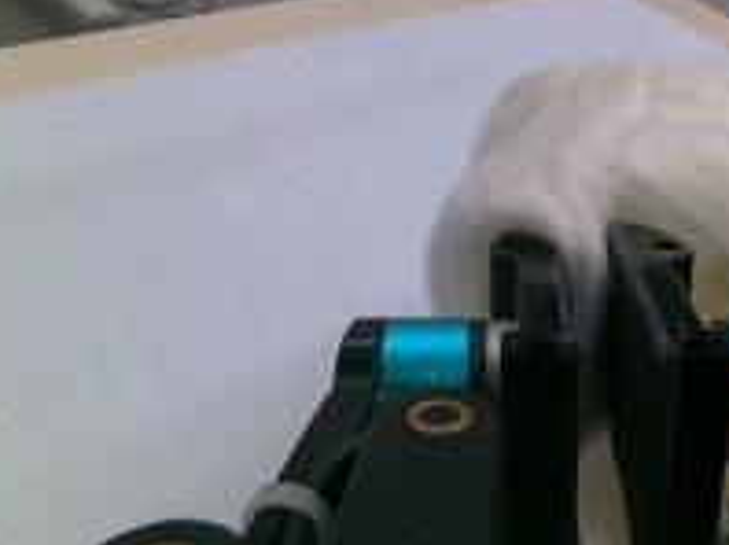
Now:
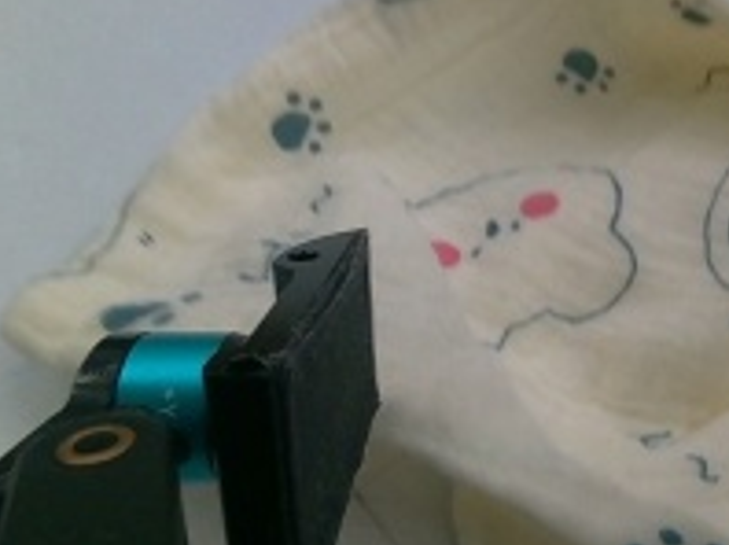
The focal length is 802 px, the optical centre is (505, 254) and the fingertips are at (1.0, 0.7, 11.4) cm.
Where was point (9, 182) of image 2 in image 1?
[23, 468]
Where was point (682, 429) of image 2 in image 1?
out of view
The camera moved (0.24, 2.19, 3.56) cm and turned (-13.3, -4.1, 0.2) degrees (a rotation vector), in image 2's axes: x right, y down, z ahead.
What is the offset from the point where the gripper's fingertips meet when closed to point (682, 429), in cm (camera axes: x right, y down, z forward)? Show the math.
In image 1: out of view, so can't triangulate
Estimated depth ~ 13.9 cm
Right of the camera = (x - centre x) * depth / focal length = (682 - 505) * 13.9 / 802 = 3.1 cm
Down from the camera = (y - centre y) * depth / focal length = (429 - 254) * 13.9 / 802 = 3.0 cm
From the fingertips = (right, down, depth) - fingertips = (3.1, 3.0, 13.9) - (1.0, 0.7, 11.4) = (2.1, 2.3, 2.5) cm
If I closed now, would that point be between the fingertips? no
